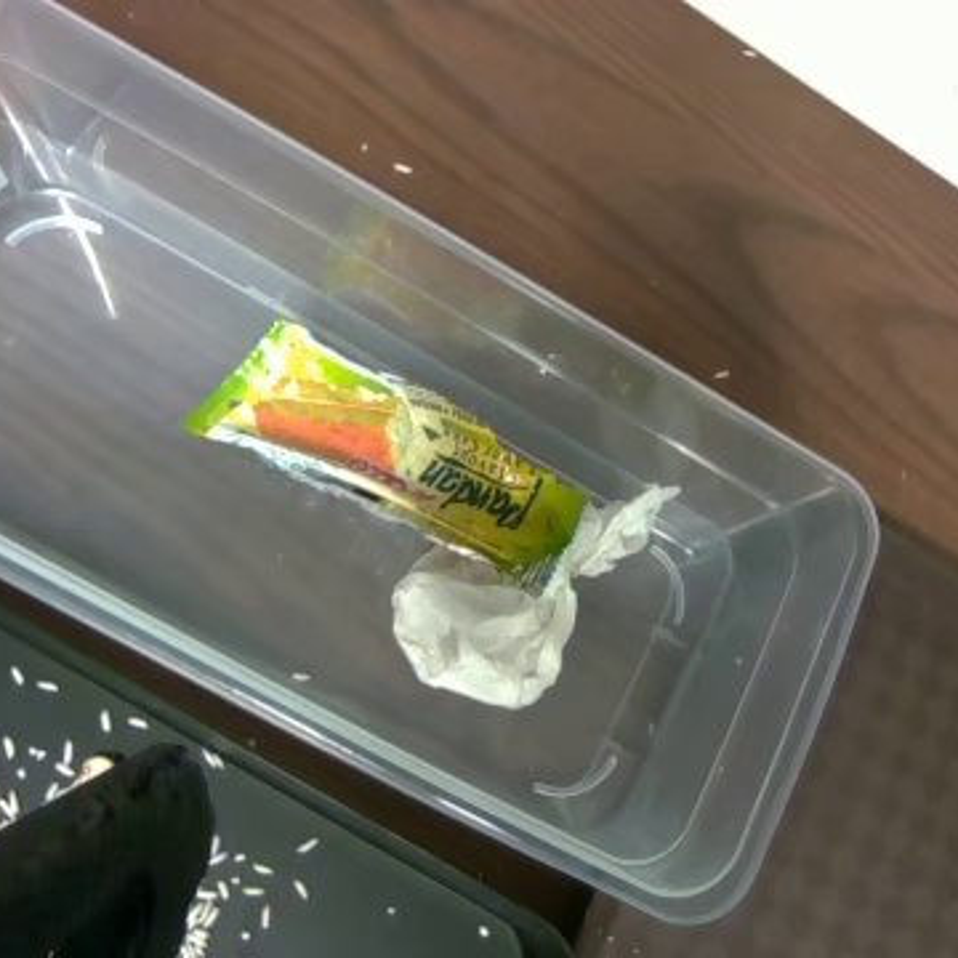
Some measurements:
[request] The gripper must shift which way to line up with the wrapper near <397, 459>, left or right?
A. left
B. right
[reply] A. left
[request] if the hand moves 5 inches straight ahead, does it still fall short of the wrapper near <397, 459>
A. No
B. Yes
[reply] B. Yes
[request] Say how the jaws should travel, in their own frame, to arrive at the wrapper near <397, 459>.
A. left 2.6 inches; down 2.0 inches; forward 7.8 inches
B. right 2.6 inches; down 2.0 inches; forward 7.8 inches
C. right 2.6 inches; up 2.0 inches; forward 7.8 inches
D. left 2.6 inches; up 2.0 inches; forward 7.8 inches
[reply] A. left 2.6 inches; down 2.0 inches; forward 7.8 inches
